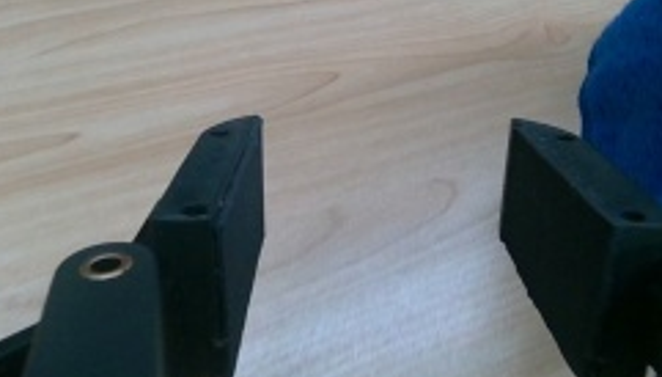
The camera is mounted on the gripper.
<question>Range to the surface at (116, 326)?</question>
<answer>2.4 in.</answer>
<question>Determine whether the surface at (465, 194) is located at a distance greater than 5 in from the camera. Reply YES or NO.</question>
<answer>YES.</answer>
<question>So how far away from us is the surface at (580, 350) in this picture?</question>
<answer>3.2 in.</answer>
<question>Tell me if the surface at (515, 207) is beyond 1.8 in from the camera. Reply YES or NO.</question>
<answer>YES.</answer>
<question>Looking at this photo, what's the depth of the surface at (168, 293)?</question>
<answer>3.1 in.</answer>
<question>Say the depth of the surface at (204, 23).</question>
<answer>9.7 in.</answer>
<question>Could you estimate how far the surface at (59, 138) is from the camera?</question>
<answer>8.0 in.</answer>
